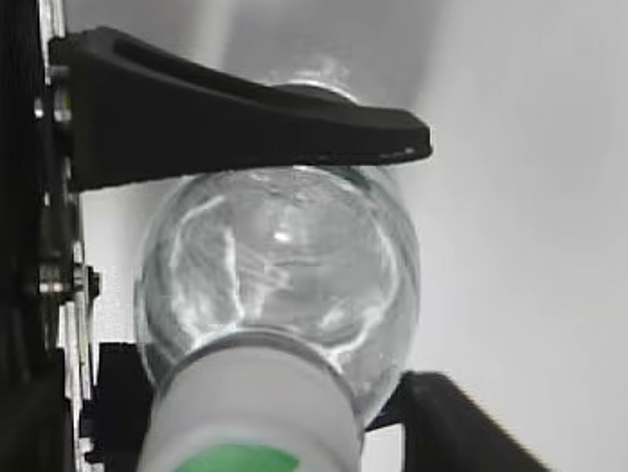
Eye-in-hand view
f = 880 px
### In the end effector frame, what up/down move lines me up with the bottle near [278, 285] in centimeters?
Up: 0.5cm

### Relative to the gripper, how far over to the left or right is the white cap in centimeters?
Right: 0.2cm

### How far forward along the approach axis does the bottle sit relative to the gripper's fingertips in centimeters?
4.1cm

